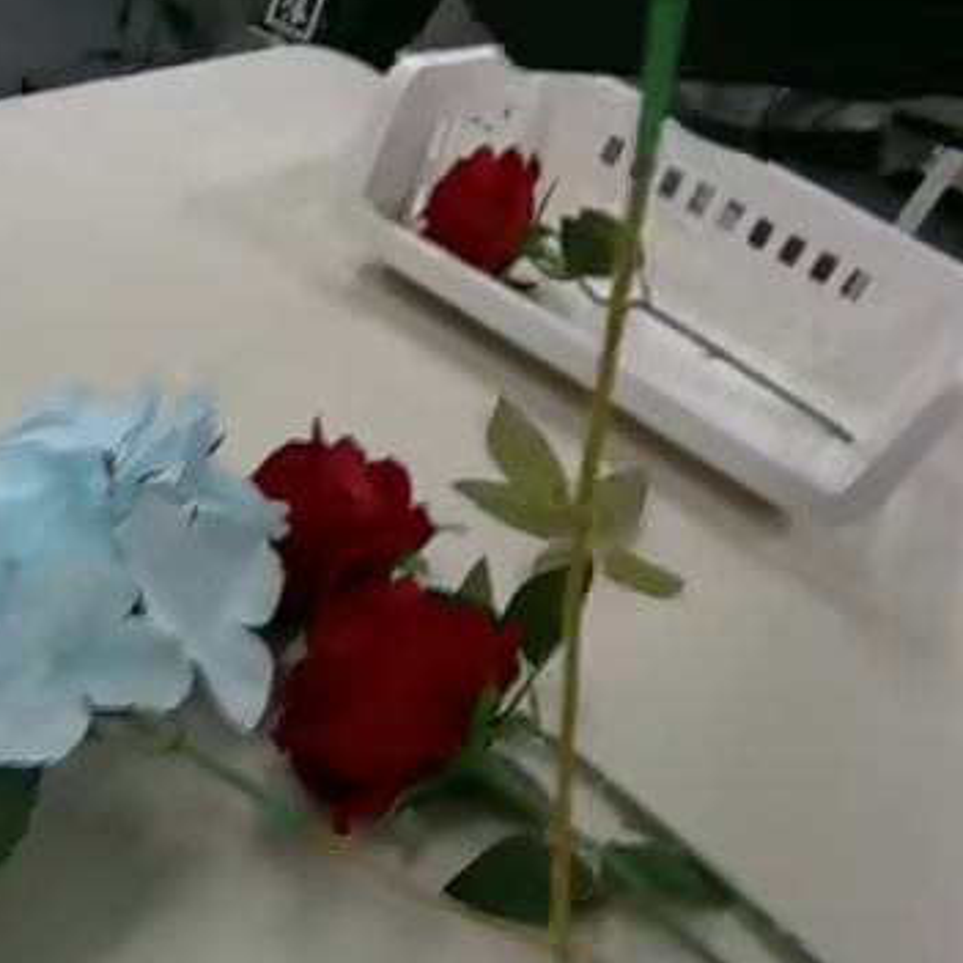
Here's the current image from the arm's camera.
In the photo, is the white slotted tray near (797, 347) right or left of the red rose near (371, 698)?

right

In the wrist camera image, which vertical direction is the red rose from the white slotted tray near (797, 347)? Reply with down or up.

down

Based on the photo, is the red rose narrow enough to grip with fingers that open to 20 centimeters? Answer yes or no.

yes

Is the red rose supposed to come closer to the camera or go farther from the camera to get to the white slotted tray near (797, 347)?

farther

